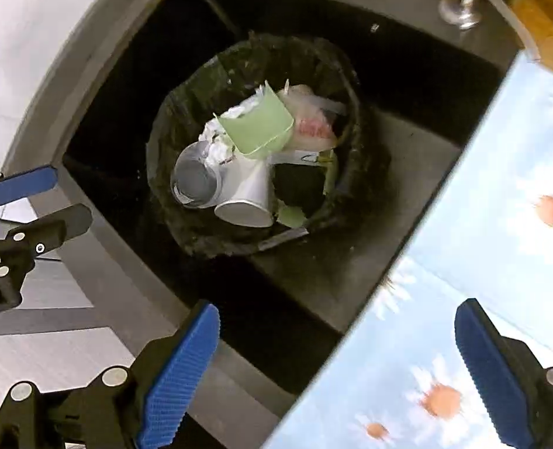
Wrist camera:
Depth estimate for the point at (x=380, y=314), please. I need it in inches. 8.9 inches
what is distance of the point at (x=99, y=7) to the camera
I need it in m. 0.381 meters
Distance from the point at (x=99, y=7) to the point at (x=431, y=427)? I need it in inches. 23.1 inches
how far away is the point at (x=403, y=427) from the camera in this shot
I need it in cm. 21.2 centimeters
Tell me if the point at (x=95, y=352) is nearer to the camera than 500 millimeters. no
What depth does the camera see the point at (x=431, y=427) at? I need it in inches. 8.0 inches
